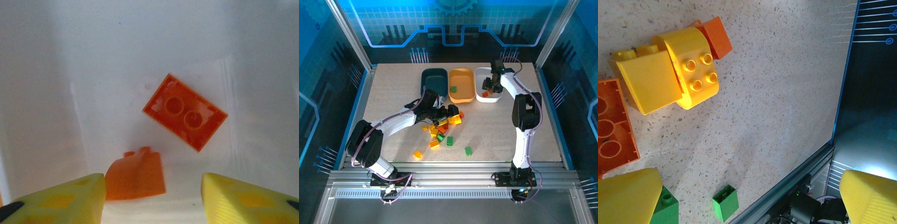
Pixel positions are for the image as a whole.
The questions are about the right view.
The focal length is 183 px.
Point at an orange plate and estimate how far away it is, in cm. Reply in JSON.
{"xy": [612, 126], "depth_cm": 12.3}
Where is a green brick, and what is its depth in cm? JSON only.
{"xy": [725, 202], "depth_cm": 24.4}
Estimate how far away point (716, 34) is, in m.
0.16
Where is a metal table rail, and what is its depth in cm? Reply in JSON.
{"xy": [794, 177], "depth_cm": 44.8}
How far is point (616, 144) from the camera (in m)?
0.13
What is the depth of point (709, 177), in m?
0.23
